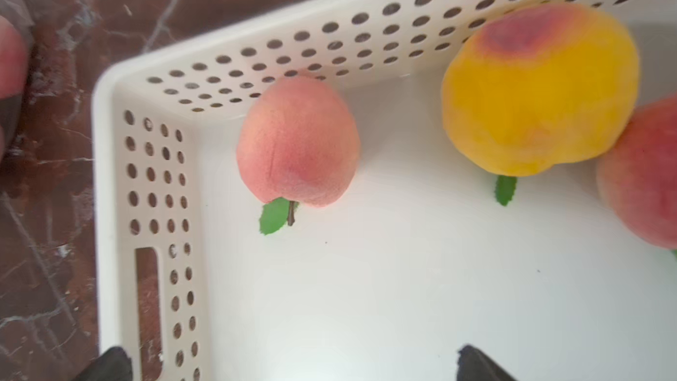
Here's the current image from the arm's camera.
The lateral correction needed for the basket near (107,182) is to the left.
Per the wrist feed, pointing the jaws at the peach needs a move up.
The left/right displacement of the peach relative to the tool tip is 2 millimeters to the right.
